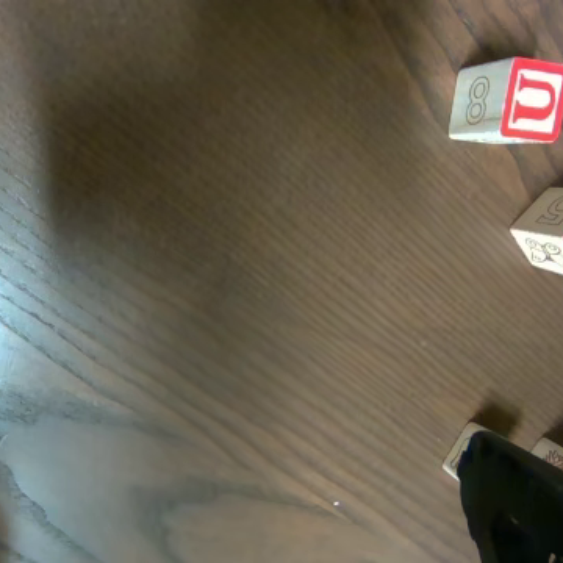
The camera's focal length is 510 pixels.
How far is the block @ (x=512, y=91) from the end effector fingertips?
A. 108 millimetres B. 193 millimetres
B.
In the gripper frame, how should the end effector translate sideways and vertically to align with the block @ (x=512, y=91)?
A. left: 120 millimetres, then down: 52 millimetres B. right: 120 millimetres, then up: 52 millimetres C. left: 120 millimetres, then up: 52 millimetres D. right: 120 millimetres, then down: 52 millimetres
B.
